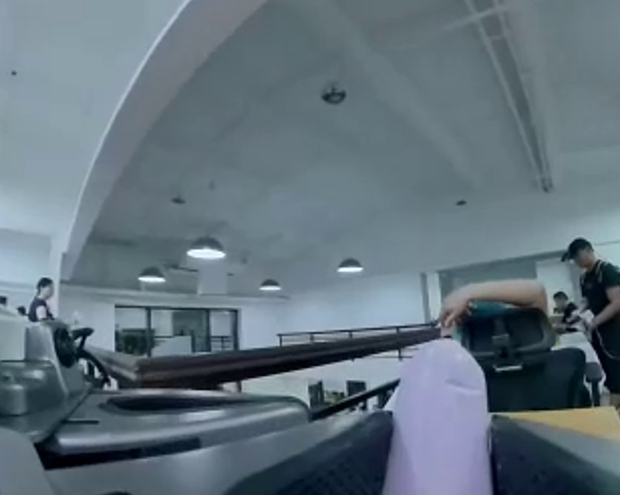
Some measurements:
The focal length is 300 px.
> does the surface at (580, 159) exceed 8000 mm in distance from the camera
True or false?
false
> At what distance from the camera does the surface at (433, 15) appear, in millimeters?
2173
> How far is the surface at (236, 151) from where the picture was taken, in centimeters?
475.1
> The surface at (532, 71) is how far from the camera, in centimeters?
225.4
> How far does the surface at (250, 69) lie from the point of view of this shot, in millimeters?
3165
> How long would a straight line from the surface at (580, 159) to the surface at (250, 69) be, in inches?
193.9
